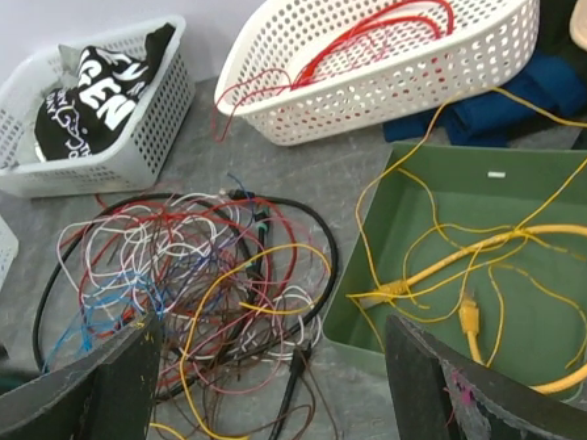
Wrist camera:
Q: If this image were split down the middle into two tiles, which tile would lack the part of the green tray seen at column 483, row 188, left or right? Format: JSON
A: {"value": "left"}
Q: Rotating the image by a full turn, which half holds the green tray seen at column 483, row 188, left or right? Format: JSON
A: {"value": "right"}
